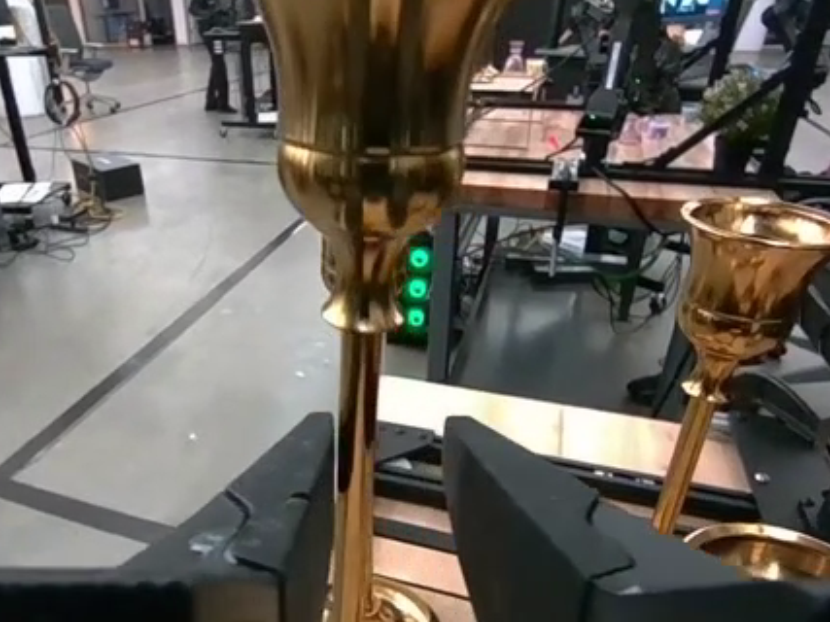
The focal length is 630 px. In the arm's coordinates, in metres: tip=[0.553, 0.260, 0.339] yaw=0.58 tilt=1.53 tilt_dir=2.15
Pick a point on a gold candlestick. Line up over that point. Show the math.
Gold candlestick: pixel (374, 47)
Where the gripper would land: (395, 456)
Gap right in the picture ~ -0.004 m
Gap up in the picture ~ -0.011 m (measured in the arm's xy plane; from this camera angle, the point appears above the landing spot)
Picture right, in the arm's axes = (cos(yaw), sin(yaw)) = (cos(0.58), sin(0.58)) = (0.836, 0.548)
Picture up, in the arm's axes = (-sin(yaw), cos(yaw)) = (-0.548, 0.836)
Move = gap right * picture right + gap up * picture up = -0.004 * (0.836, 0.548) + (-0.011) * (-0.548, 0.836) = (0.003, -0.011) m
Goal = tip + move = (0.553, 0.260) + (0.003, -0.011) = (0.556, 0.249) m
Length of the move = sqrt(0.003**2 + (-0.011)**2) = 0.011 m
Already lined up (within 0.02 m)? 0.011 < 0.02, so yes
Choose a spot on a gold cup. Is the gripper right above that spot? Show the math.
Gold cup: pixel (735, 304)
Where the gripper would land: (395, 456)
Gap right in the picture ~ 0.071 m
Gap up in the picture ~ 0.026 m
Picture right, in the arm's axes = (cos(yaw), sin(yaw)) = (cos(0.58), sin(0.58)) = (0.836, 0.548)
Picture up, in the arm's axes = (-sin(yaw), cos(yaw)) = (-0.548, 0.836)
Move = gap right * picture right + gap up * picture up = 0.071 * (0.836, 0.548) + 0.026 * (-0.548, 0.836) = (0.045, 0.061) m
Goal = tip + move = (0.553, 0.260) + (0.045, 0.061) = (0.598, 0.321) m
Length of the move = sqrt(0.045**2 + 0.061**2) = 0.076 m
Lined up (within 0.02 m)? 0.076 >= 0.02, so no
